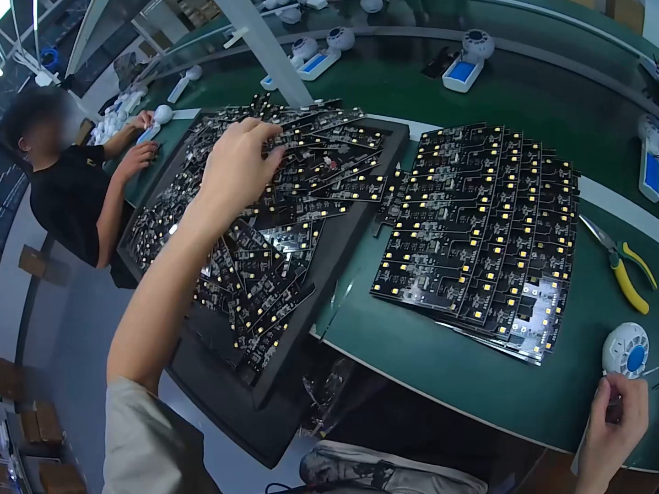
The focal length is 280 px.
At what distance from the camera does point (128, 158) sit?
2.065ft

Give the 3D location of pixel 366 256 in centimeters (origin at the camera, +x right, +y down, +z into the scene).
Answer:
(4.4, 1.1, 33.8)

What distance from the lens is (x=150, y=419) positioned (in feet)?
0.58

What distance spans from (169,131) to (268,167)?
0.66 m

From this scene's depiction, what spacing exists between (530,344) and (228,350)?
364 mm

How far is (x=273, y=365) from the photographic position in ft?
1.00

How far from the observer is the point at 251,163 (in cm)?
27.8

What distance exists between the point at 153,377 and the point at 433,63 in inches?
25.46

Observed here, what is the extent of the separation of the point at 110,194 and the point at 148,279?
1.987 feet

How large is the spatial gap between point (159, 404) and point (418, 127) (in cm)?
46.9

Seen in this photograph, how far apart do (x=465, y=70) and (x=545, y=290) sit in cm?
38.1

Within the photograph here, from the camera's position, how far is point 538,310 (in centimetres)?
21.6

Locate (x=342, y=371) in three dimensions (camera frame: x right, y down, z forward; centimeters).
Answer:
(2.8, 24.7, 52.2)

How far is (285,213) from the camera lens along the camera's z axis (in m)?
0.38

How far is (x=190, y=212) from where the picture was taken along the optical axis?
26.5 cm

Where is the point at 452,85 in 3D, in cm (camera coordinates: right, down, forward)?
(20.6, -26.6, 38.0)

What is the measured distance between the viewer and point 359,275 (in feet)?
1.09

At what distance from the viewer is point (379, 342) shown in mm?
293
